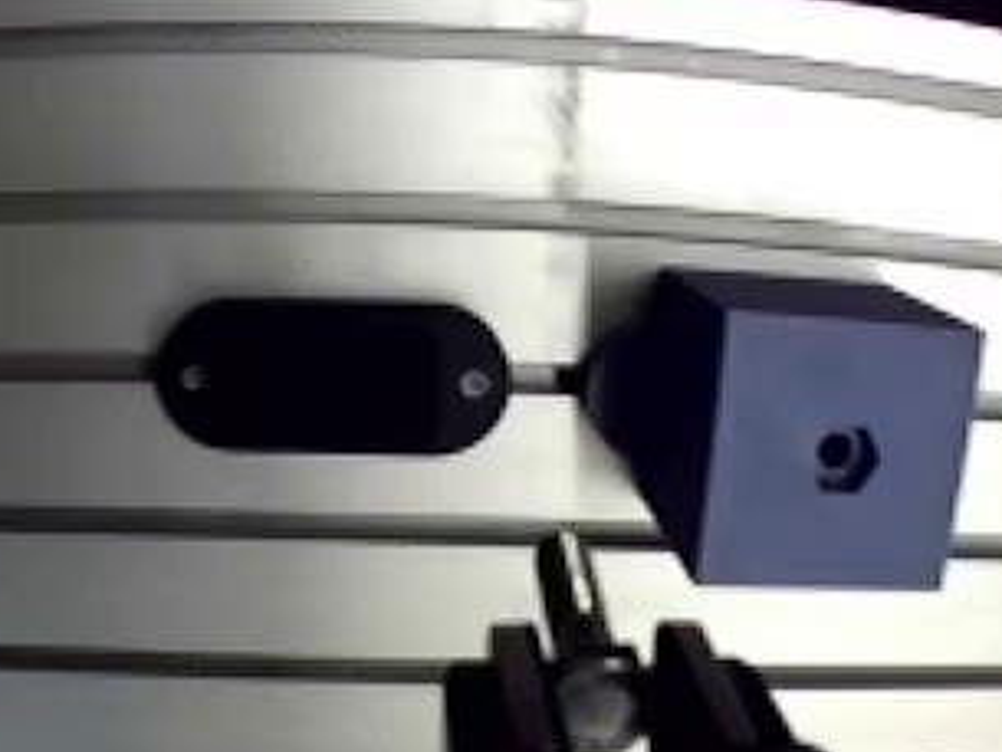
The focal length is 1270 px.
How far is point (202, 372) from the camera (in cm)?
36.4
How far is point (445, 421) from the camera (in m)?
0.369
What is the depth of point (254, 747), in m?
0.424
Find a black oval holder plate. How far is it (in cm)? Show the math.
Pixel: (287, 376)
Edge pixels: (152, 372), (507, 381)
Size in pixels = √((507 − 152)² + (381 − 372)²) = 355 px
Physical size ≈ 10.4 cm
Distance = focal length × physical size ÷ size in pixels = 1270 × 10.4 ÷ 355 = 37.2 cm
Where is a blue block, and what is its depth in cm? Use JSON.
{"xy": [783, 385], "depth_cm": 30.7}
